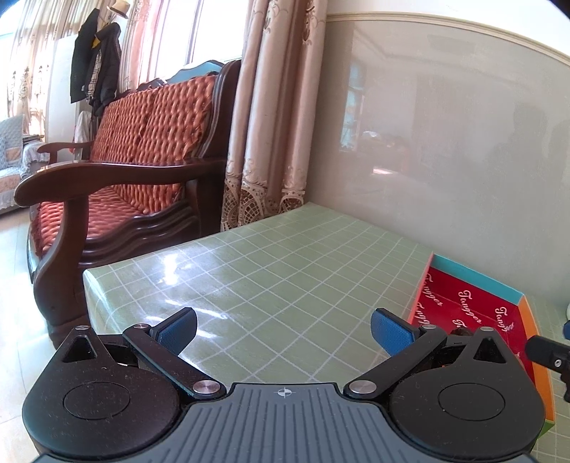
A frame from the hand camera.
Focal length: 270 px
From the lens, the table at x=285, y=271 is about 357 millimetres away.
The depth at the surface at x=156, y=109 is 902 millimetres.
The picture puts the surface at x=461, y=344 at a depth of 79 millimetres.
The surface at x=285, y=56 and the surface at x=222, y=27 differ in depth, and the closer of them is the surface at x=285, y=56.
